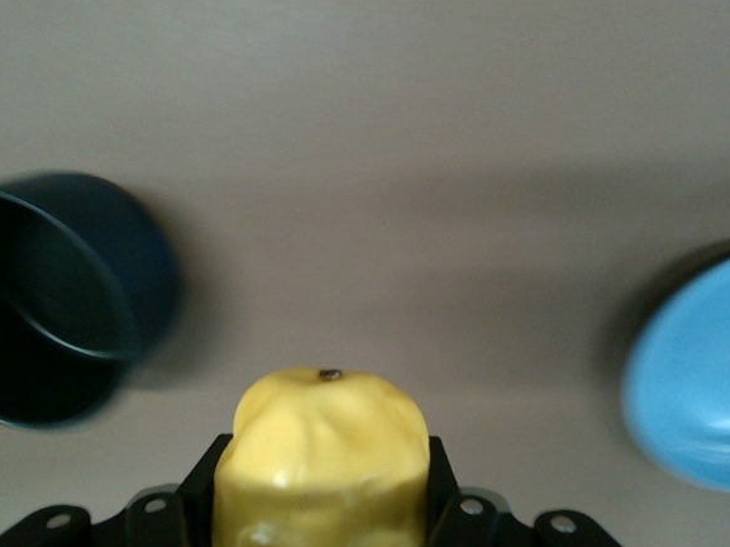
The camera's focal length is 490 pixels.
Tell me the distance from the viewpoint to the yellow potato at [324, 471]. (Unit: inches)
4.5 in
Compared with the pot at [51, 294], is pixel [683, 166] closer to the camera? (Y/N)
Y
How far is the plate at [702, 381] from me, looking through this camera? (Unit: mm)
351 mm
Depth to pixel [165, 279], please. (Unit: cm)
34.7 cm
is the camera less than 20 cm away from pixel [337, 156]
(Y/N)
N
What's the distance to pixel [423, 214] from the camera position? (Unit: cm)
33.8 cm
